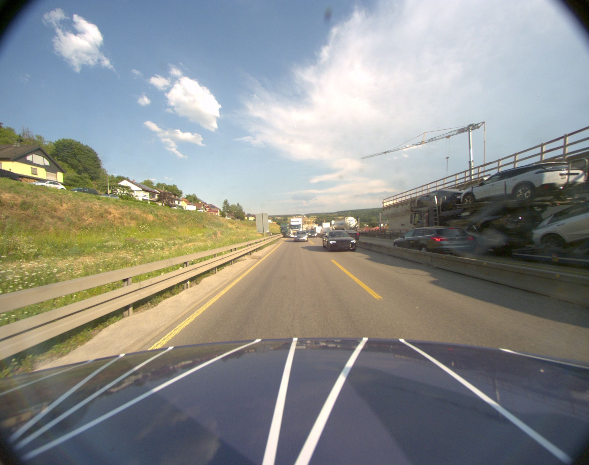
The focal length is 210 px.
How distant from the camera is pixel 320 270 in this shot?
27.6 feet

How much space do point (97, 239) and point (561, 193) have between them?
26101 millimetres

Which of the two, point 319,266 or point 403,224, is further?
point 403,224

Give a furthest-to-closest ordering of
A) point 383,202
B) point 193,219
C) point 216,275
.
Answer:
1. point 193,219
2. point 383,202
3. point 216,275

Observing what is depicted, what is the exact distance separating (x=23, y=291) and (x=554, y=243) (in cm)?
1635

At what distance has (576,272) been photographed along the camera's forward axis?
664 centimetres

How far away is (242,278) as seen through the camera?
7433 millimetres

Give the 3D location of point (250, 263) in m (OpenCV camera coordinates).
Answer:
(-2.37, 1.48, 10.85)

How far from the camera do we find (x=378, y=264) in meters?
9.30

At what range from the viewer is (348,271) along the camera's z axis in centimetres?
803

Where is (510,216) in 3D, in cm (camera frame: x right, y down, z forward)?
(929, -80, 894)

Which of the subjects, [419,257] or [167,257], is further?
[167,257]

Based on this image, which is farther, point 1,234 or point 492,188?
point 1,234

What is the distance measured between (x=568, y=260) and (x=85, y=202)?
38175mm

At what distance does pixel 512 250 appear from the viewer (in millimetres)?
9378

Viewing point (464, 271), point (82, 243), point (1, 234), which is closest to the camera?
point (464, 271)

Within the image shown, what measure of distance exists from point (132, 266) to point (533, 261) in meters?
15.4

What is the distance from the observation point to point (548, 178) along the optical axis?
24.5ft

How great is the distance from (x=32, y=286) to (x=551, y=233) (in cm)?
1585

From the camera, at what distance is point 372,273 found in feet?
24.9

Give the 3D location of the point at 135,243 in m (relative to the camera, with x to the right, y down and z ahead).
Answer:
(-12.72, 0.66, 16.43)

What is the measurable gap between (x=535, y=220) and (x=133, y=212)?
39.0 m

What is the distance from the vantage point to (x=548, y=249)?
24.5 feet
